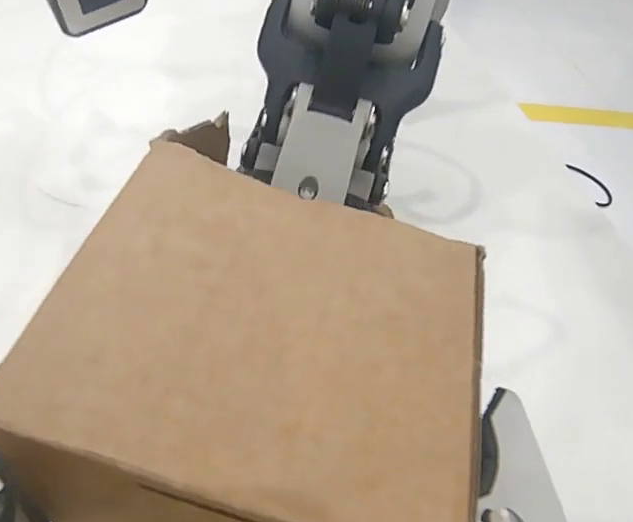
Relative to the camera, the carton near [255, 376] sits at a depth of 3.1 inches.
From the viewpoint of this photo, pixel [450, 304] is 4.1 inches away.
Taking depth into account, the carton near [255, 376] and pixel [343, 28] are 3.7 inches apart.
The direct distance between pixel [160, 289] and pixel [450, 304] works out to 2.4 inches.
